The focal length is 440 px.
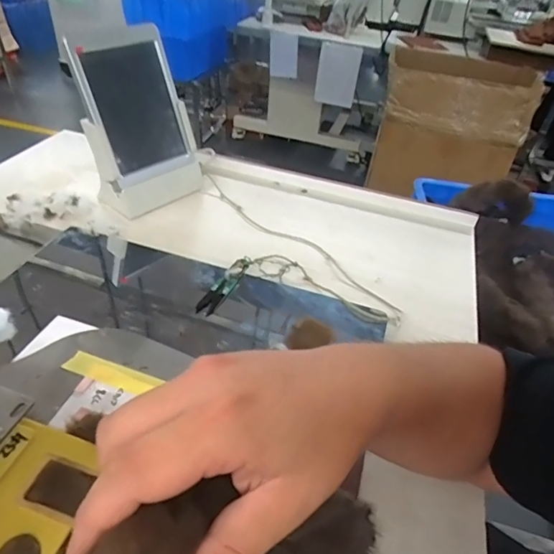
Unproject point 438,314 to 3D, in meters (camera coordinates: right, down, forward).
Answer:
(0.213, 0.050, 0.581)

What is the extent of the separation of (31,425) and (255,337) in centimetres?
22.9

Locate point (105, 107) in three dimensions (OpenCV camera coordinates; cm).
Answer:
(-24.0, -23.8, 61.4)

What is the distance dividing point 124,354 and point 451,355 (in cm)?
32.1

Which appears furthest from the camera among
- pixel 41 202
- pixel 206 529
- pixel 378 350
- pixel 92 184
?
pixel 92 184

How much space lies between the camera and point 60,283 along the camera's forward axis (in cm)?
53.6

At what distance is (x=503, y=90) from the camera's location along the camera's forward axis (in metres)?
1.589

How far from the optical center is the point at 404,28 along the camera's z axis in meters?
2.372

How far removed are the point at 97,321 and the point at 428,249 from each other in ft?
1.604

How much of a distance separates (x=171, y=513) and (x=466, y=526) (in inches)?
12.15

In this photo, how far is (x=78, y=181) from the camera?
2.486 ft

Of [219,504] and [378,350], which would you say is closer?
[219,504]

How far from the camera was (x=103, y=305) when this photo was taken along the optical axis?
509 millimetres

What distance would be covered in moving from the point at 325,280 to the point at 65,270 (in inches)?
13.46

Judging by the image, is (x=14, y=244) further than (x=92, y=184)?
No

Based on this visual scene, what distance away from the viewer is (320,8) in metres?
2.437

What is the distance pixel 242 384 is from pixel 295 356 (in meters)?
0.054

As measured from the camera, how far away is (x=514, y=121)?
1654mm

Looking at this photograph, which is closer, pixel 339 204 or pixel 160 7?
pixel 339 204

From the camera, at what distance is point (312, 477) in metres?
0.199

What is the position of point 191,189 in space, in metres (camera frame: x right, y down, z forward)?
(-0.148, -0.153, 0.763)

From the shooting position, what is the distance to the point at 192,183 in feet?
2.491

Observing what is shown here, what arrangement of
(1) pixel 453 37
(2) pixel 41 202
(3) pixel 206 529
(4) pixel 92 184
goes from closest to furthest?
(3) pixel 206 529 → (2) pixel 41 202 → (4) pixel 92 184 → (1) pixel 453 37
